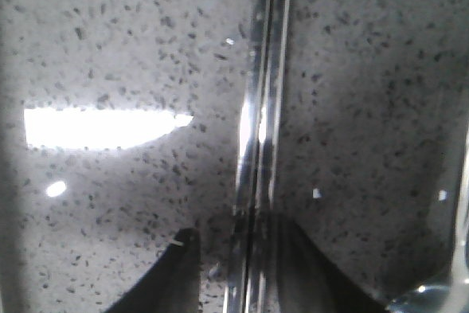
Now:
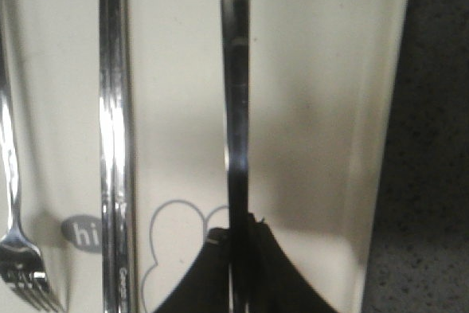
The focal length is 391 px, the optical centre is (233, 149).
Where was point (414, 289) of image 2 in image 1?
[80, 288]
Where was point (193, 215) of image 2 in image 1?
out of view
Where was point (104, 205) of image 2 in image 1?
out of view
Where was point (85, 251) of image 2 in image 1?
out of view
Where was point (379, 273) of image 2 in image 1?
[39, 275]
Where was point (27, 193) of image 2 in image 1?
out of view
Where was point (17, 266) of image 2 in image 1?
out of view
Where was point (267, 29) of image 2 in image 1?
out of view
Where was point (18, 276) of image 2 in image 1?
out of view
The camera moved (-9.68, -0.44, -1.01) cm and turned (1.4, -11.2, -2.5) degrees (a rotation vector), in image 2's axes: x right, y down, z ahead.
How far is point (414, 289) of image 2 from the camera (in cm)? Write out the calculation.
Match in image 1: (80, 288)
Lens distortion: small
With the camera's turn undone = (80, 288) rotated by (-1.4, 11.2, 2.5) degrees = (156, 286)
Disparity in x = 156 − 414 = -258 px
Pixels from centre = 156 − 233 = -77 px
Depth = (focal length × move right − pixels from centre × move ahead) / disparity = (391 × (-9.68) − (-77) × (-1.01)) / (-258) = (-3784.88 − 77.77) / (-258) = -3862.65 / (-258) = 15.0 cm
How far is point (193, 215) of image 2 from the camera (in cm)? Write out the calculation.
Match in image 1: out of view, so can't triangulate
Estimated depth ≈ 16.2 cm
